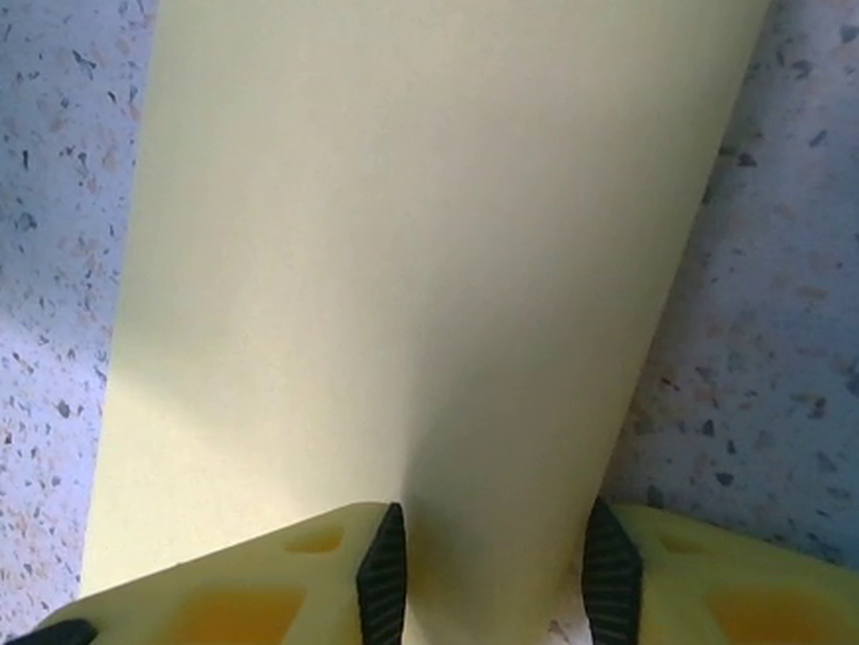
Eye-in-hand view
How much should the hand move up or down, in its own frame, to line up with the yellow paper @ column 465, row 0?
5.9 centimeters up
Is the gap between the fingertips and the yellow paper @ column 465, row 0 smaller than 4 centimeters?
no
